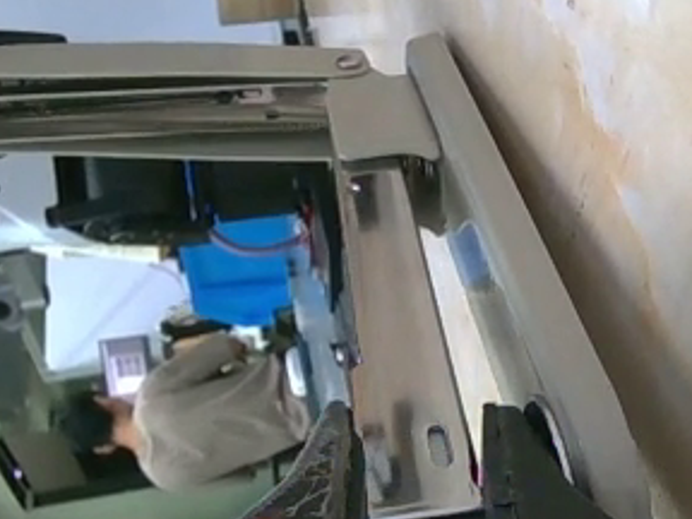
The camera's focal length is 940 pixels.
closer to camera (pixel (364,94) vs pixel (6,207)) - Pixel (364,94)
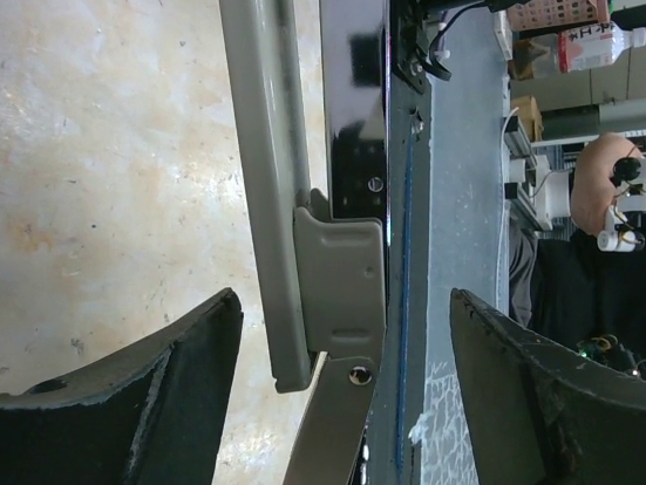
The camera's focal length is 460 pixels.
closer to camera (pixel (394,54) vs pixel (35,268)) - Pixel (35,268)
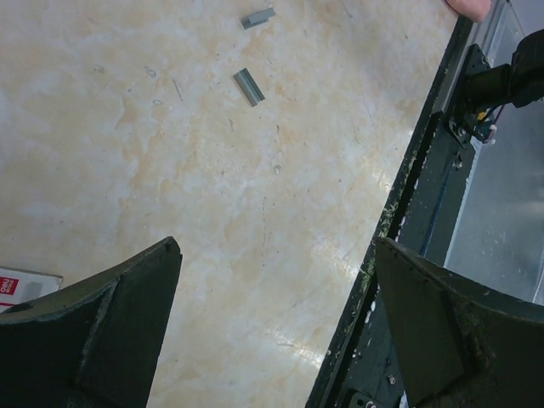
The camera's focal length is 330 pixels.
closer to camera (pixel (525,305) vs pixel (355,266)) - Pixel (525,305)
